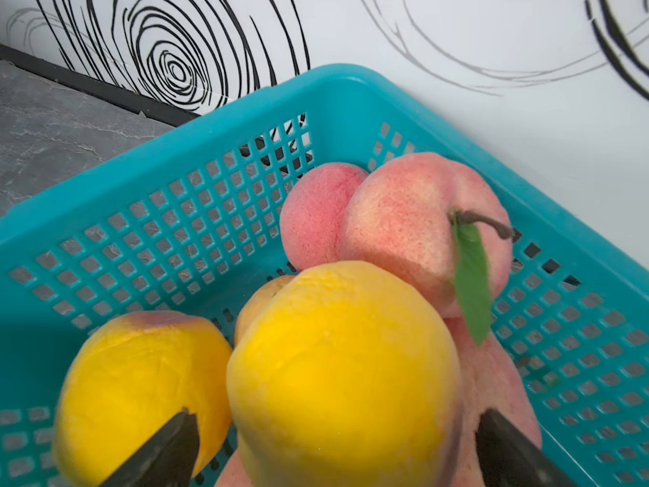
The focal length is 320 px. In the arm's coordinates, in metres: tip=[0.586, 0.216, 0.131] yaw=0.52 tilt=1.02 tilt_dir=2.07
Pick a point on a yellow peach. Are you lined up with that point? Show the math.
Yellow peach: at (346, 362)
Going straight down, the gripper lands at: (339, 393)
Gap right in the picture ~ 0.001 m
Gap up in the picture ~ 0.005 m
Picture right, in the arm's axes = (cos(yaw), sin(yaw)) = (cos(0.52), sin(0.52)) = (0.868, 0.497)
Picture up, in the arm's axes = (-sin(yaw), cos(yaw)) = (-0.497, 0.868)
Move = gap right * picture right + gap up * picture up = 0.001 * (0.868, 0.497) + 0.005 * (-0.497, 0.868) = (-0.002, 0.005) m
Target = tip + move = (0.586, 0.216) + (-0.002, 0.005) = (0.584, 0.221) m
Length of the move = sqrt((-0.002)**2 + 0.005**2) = 0.005 m
Lined up (within 0.02 m)? 0.005 < 0.02, so yes
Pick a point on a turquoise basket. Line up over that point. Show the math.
Turquoise basket: at (135, 248)
Going straight down, the gripper lands at: (339, 393)
Gap right in the picture ~ -0.107 m
Gap up in the picture ~ 0.066 m
Picture right, in the arm's axes = (cos(yaw), sin(yaw)) = (cos(0.52), sin(0.52)) = (0.868, 0.497)
Picture up, in the arm's axes = (-sin(yaw), cos(yaw)) = (-0.497, 0.868)
Move = gap right * picture right + gap up * picture up = -0.107 * (0.868, 0.497) + 0.066 * (-0.497, 0.868) = (-0.126, 0.004) m
Target = tip + move = (0.586, 0.216) + (-0.126, 0.004) = (0.460, 0.220) m
Length of the move = sqrt((-0.126)**2 + 0.004**2) = 0.126 m
Lined up already (within 0.02 m)? 0.126 >= 0.02, so no
